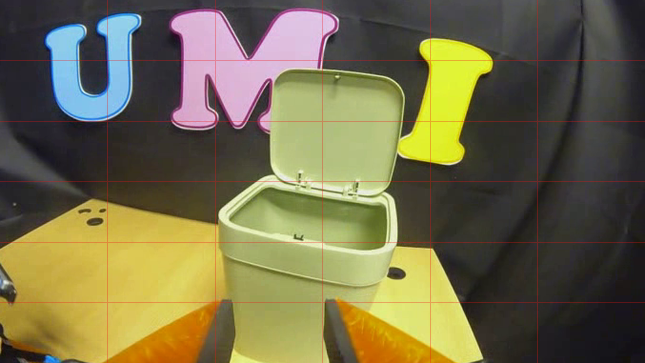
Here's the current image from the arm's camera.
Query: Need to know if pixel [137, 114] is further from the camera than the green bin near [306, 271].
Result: yes
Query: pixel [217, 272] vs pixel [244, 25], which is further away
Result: pixel [217, 272]
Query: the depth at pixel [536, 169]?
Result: about 61.9 centimetres
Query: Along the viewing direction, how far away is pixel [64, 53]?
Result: about 47.3 centimetres
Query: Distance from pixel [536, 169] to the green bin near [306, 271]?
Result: about 65.0 centimetres
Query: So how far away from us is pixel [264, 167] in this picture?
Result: about 67.8 centimetres
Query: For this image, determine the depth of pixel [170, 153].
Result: about 67.4 centimetres
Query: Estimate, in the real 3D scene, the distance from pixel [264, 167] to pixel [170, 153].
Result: about 24.1 centimetres
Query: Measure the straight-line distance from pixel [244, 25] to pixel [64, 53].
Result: about 46.9 centimetres
